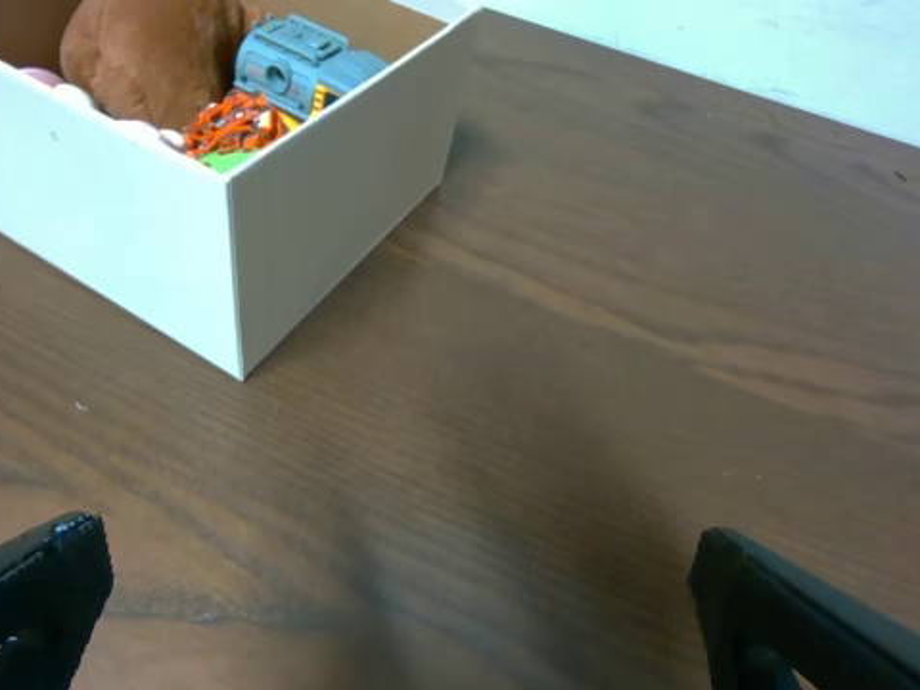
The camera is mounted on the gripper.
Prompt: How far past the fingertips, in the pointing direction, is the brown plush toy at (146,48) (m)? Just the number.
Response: 0.247

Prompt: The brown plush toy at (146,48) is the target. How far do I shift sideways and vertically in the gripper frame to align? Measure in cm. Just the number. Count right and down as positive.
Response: (-11.8, -7.6)

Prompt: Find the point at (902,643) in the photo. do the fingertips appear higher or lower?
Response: higher

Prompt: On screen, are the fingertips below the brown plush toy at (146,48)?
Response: yes

